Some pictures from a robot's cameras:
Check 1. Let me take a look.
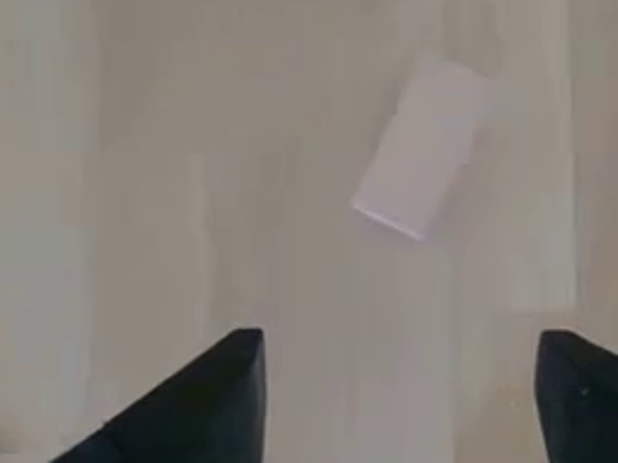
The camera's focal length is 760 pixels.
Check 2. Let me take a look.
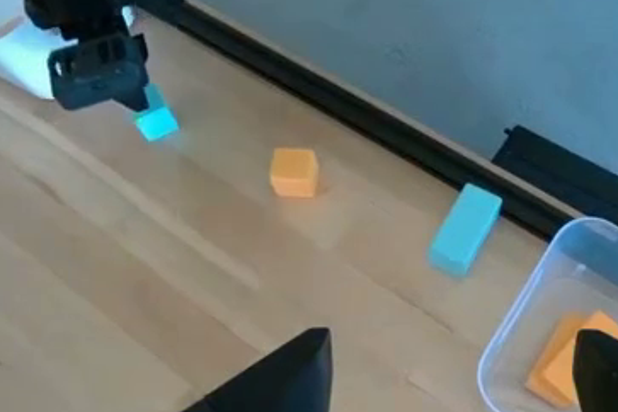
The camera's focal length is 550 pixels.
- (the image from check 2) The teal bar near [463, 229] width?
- around 3.3 centimeters
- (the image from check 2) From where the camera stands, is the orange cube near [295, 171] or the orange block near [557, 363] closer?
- the orange block
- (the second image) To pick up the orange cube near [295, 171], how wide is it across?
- around 3.8 centimeters
